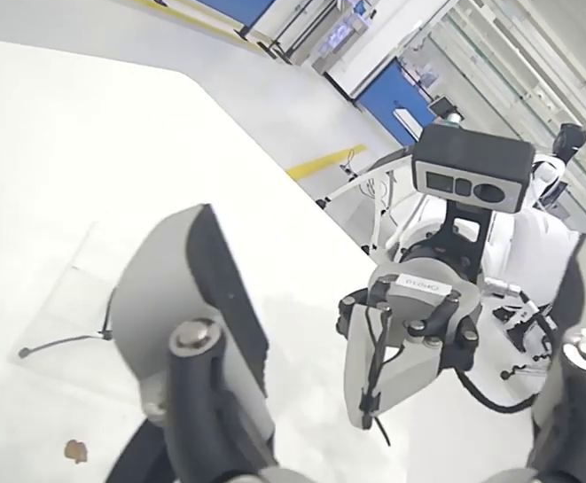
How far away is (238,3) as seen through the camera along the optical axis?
3786mm

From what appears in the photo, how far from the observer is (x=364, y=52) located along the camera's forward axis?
190.50 inches

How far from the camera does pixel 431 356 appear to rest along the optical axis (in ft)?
0.692

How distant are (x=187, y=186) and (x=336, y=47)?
219.65 inches

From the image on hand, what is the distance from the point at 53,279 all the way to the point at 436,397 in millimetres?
2018

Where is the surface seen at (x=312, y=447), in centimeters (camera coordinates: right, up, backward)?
(1.6, -17.6, -36.8)

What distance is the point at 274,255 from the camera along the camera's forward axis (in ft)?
1.826

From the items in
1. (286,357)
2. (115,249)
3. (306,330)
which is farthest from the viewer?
(306,330)

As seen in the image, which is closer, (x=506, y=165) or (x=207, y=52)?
(x=506, y=165)

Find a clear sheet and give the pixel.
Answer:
(78, 283)

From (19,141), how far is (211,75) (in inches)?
108.64

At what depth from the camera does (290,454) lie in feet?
1.147

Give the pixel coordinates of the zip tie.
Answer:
(374, 371)

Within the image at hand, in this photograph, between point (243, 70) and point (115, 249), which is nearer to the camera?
point (115, 249)

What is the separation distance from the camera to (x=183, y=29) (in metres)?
3.245

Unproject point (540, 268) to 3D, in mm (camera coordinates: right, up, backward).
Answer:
(214, -25, -336)

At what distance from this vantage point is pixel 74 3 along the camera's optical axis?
7.641 feet

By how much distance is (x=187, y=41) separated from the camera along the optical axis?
3111 millimetres

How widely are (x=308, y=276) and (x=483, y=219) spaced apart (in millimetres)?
330
